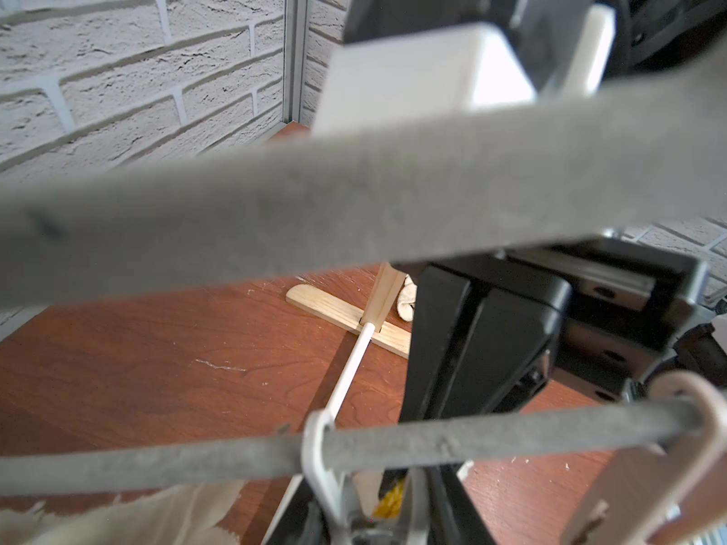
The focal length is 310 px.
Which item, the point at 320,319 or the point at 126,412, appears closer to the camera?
the point at 126,412

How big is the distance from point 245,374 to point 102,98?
1.044 ft

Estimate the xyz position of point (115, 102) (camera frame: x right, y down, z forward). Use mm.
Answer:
(-275, -178, 366)

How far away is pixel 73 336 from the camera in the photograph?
327 mm

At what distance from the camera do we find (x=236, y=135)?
579mm

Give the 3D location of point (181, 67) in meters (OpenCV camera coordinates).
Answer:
(-0.238, -0.252, 0.426)

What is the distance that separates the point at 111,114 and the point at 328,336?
1.110ft

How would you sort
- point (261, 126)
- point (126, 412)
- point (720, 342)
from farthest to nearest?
point (261, 126) → point (720, 342) → point (126, 412)

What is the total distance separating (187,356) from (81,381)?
0.088m

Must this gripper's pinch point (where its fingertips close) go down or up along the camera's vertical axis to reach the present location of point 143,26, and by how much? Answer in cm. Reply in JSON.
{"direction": "up", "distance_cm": 31.0}

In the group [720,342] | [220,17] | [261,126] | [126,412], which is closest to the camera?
[126,412]

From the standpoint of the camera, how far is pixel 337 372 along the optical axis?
359 millimetres

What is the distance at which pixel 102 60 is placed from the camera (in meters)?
0.339

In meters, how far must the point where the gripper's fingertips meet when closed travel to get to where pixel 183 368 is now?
0.306

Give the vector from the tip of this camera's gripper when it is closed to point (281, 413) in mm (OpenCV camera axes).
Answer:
(-90, 84, 228)

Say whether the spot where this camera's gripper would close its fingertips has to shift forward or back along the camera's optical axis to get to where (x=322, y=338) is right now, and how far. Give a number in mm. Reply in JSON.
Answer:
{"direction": "forward", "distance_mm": 286}

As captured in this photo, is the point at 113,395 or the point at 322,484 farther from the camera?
the point at 113,395

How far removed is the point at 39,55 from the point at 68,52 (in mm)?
24

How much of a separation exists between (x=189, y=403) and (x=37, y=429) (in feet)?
0.373

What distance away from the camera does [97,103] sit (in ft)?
1.145

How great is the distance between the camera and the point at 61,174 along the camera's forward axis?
0.340m

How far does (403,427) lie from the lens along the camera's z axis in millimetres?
69

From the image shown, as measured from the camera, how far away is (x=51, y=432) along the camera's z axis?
27.8 cm

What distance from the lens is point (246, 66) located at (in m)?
0.537

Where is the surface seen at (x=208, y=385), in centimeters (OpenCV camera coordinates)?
(-15.8, 11.0, 32.4)

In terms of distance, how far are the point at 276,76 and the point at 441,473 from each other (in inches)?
27.92
